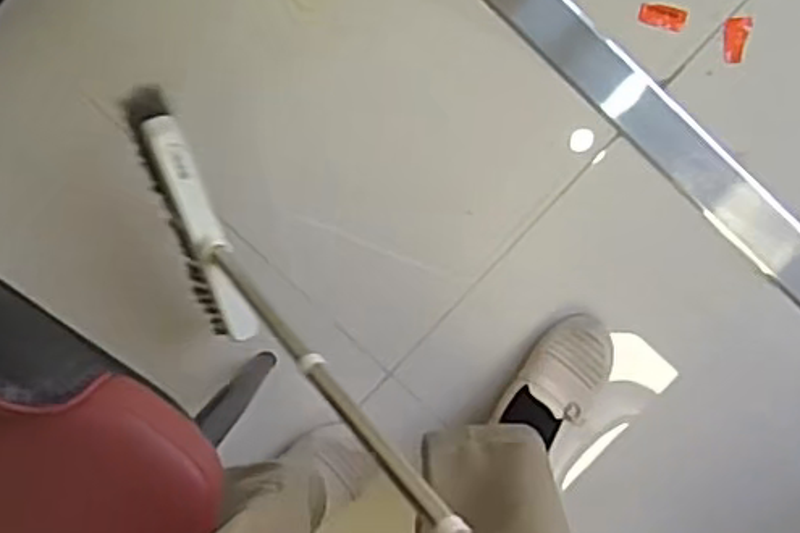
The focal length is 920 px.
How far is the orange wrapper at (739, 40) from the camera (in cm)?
112.9
